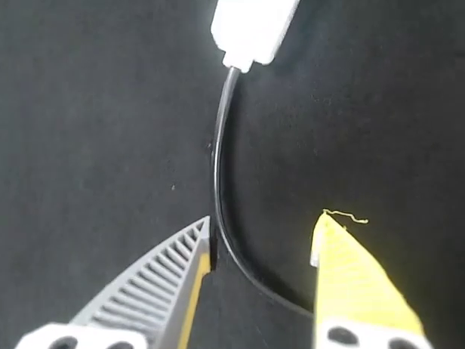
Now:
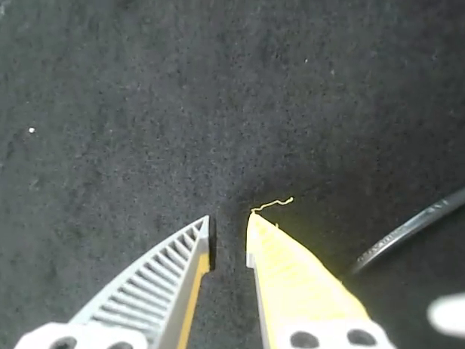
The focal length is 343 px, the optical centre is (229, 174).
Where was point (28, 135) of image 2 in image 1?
out of view
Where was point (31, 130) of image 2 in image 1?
out of view
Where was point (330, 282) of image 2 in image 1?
on the gripper
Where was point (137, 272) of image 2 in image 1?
on the gripper
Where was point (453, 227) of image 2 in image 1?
out of view
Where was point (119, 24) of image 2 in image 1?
out of view
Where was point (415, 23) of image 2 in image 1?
out of view
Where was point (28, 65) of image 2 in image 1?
out of view
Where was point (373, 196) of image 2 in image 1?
out of view
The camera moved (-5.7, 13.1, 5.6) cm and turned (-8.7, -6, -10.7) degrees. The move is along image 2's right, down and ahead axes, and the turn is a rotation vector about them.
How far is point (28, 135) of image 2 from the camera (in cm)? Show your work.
In image 1: out of view, so can't triangulate
Depth ≈ 14.6 cm
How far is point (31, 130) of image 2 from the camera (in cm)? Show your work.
In image 1: out of view, so can't triangulate
Depth ≈ 14.5 cm
